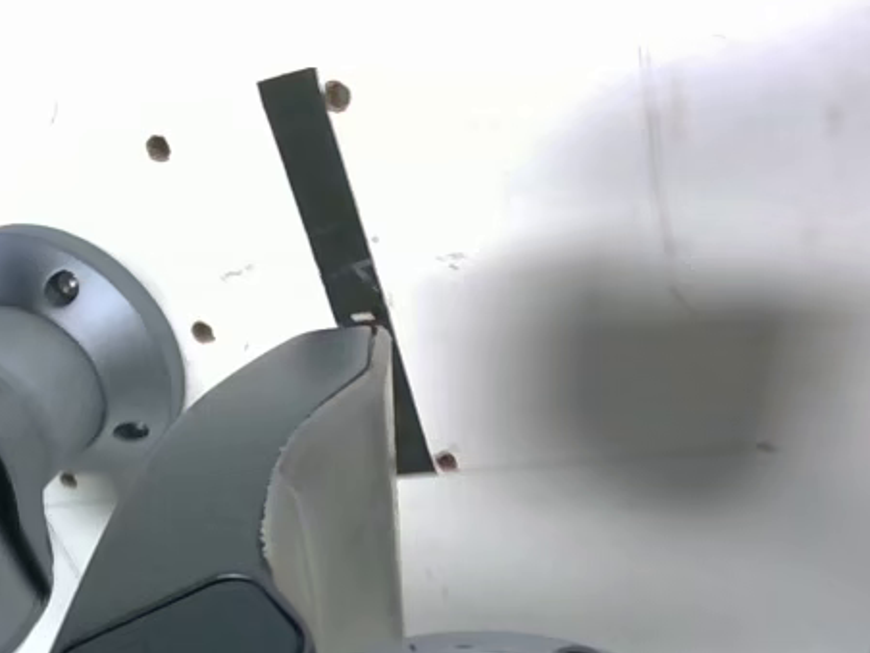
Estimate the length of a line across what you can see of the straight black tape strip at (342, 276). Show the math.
Real size: about 1.9 cm
Edges: (324, 283), (374, 267)
Size in the image = sqrt((374 - 324)^2 + (283 - 267)^2) = 52 px
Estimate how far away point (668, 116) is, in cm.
21.1
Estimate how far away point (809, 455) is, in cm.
25.4
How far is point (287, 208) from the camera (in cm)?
25.0
